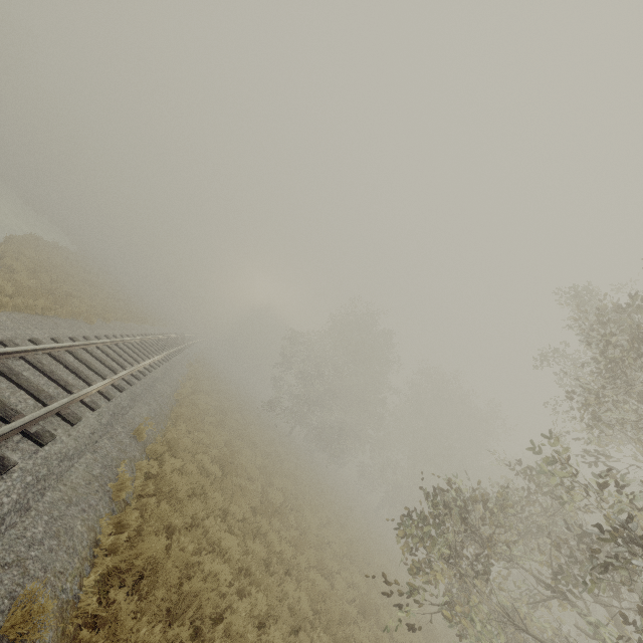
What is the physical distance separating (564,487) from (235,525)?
8017mm

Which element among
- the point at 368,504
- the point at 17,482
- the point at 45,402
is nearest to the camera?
the point at 17,482

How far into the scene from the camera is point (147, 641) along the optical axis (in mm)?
4371

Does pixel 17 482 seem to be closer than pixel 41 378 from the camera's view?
Yes

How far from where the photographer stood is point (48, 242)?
27.0 meters

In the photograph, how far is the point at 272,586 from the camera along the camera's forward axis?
7125 mm

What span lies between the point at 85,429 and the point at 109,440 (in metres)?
0.76

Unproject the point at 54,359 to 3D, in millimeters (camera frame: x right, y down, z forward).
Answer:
(-6981, 986, 8414)

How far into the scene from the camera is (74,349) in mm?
9953

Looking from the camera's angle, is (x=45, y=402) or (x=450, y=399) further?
(x=450, y=399)

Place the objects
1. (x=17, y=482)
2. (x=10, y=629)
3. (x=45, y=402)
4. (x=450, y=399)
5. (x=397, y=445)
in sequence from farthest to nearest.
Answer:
(x=397, y=445) → (x=450, y=399) → (x=45, y=402) → (x=17, y=482) → (x=10, y=629)

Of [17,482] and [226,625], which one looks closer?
[17,482]

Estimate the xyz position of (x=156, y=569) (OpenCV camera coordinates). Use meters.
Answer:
(-2.71, 4.06, 5.27)

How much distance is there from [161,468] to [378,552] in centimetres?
1874

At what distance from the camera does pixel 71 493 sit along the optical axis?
517 cm

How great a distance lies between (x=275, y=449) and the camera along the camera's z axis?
23891 millimetres

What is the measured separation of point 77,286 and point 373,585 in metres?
22.5
